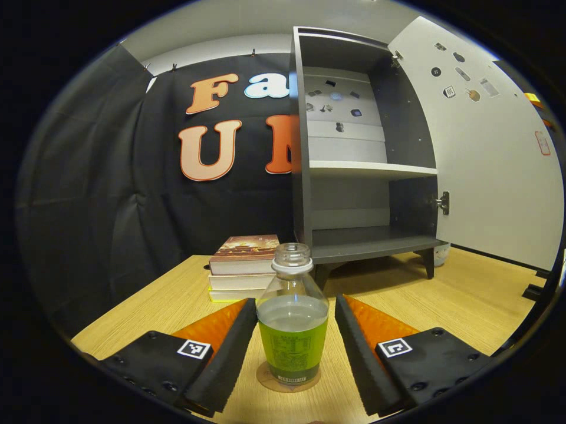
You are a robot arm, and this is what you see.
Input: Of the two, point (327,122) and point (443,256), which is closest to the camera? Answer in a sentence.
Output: Looking at point (327,122) and point (443,256), the camera sits closer to point (443,256).
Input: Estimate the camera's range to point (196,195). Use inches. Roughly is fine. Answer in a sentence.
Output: From where the picture was taken, point (196,195) is about 32in away.
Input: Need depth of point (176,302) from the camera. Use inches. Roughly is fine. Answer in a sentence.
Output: Point (176,302) has a depth from the camera of 15in.
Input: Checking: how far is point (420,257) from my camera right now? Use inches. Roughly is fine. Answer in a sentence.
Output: Point (420,257) sits 22in from the camera.
